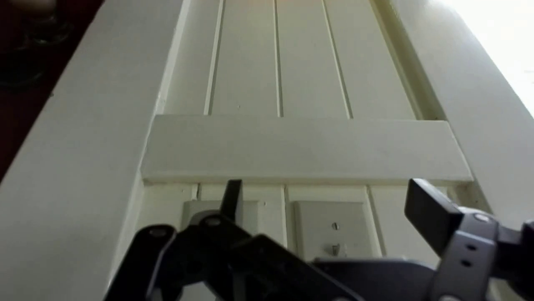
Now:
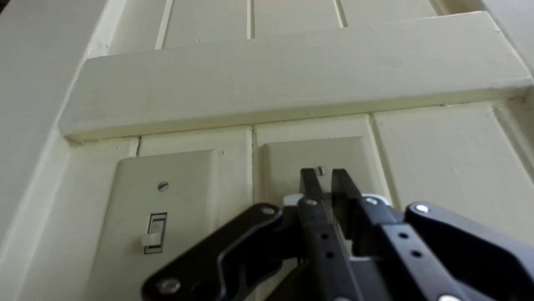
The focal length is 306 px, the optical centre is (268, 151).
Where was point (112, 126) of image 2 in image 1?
[183, 175]
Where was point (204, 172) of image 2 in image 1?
[252, 219]
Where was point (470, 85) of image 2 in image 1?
[434, 176]
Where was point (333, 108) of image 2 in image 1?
[344, 180]
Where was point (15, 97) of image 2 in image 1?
[100, 140]
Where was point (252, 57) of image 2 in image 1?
[287, 132]
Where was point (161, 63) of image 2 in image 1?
[218, 128]
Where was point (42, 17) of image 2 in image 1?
[112, 69]
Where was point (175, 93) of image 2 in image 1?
[231, 155]
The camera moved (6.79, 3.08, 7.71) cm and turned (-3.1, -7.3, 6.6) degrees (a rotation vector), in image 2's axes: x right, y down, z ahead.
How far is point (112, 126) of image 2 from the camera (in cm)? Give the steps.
Match in image 1: (183, 175)
Lens distortion: small
With the camera's turn undone = (183, 175) rotated by (3.1, 7.3, -6.6) degrees = (226, 165)
Parallax in x = 226 - 112 = 114 px
Pixels from centre = 226 - 268 = -42 px
Depth = (focal length * move right - pixels from centre * move ahead) / parallax = (306 * 6.79 - (-42) * 7.71) / 114 = (2077.74 - (-323.82)) / 114 = 2401.56 / 114 = 21.1 cm
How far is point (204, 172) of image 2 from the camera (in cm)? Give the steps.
Match in image 1: (252, 219)
Lens distortion: small
With the camera's turn undone = (252, 219) rotated by (3.1, 7.3, -6.6) degrees = (298, 201)
Parallax in x = 298 - 204 = 94 px
Pixels from centre = 298 - 268 = 30 px
Depth = (focal length * move right - pixels from centre * move ahead) / parallax = (306 * 6.79 - 30 * 7.71) / 94 = (2077.74 - 231.3) / 94 = 1846.44 / 94 = 19.6 cm
